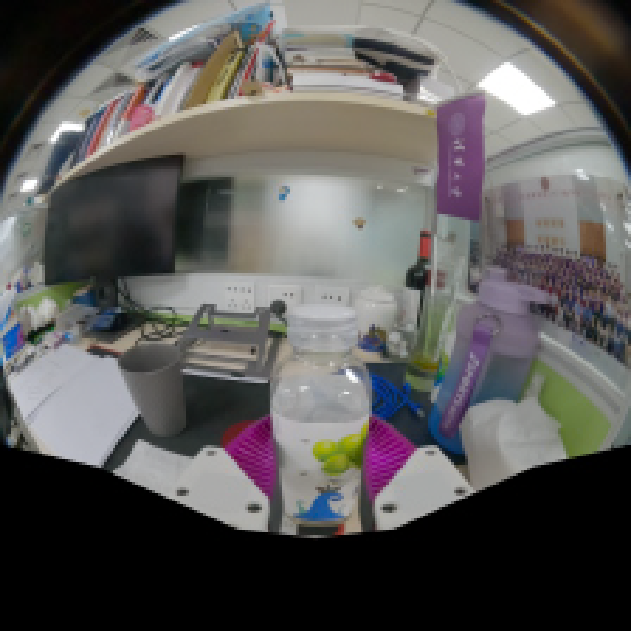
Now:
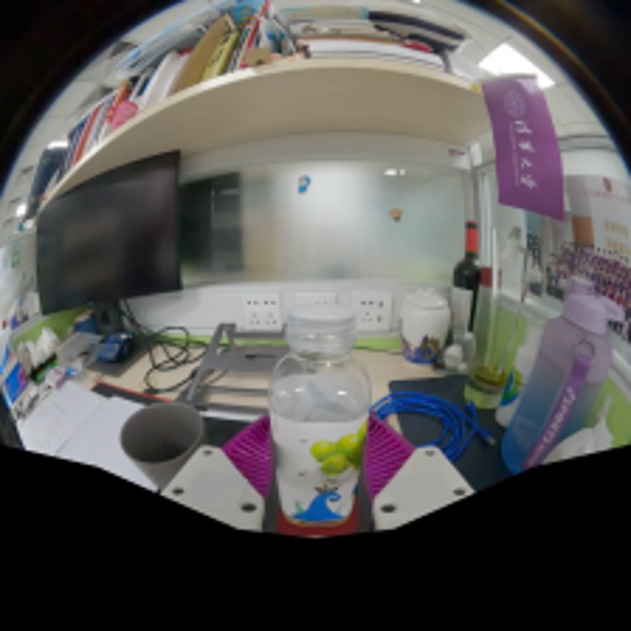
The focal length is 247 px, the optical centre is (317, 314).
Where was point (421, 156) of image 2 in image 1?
[387, 173]
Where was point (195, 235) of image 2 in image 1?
[190, 228]
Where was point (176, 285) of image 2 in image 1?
[169, 269]
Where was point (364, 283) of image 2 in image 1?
[327, 279]
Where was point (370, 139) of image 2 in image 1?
[344, 157]
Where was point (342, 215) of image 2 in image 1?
[313, 221]
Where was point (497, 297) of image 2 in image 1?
[434, 293]
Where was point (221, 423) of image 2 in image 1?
[196, 379]
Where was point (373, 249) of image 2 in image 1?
[337, 251]
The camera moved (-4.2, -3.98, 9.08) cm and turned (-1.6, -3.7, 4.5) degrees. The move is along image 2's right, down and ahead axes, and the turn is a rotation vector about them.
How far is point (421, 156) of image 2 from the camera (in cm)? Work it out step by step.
In image 1: (387, 173)
Lens distortion: too large to triangulate
Depth by eye: about 40.7 cm
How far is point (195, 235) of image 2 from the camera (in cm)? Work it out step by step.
In image 1: (190, 228)
Lens distortion: too large to triangulate
Depth by eye: about 50.6 cm
